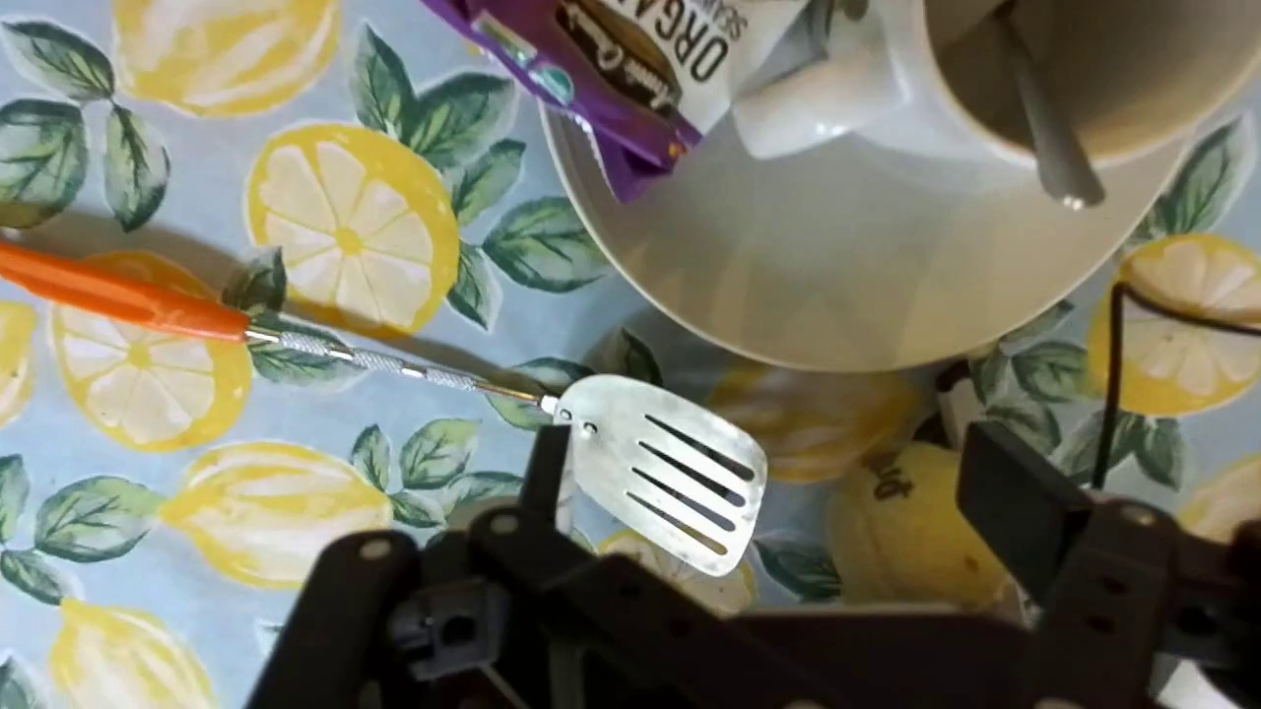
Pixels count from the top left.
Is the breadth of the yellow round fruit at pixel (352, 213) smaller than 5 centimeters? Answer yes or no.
No.
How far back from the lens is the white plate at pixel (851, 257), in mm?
About 270 millimeters.
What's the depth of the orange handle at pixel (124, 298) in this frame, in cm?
About 26 centimeters.
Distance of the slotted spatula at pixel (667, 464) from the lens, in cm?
About 28 centimeters.
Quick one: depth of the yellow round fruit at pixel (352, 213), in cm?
About 27 centimeters.
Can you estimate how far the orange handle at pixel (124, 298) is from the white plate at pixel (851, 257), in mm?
About 266 millimeters.
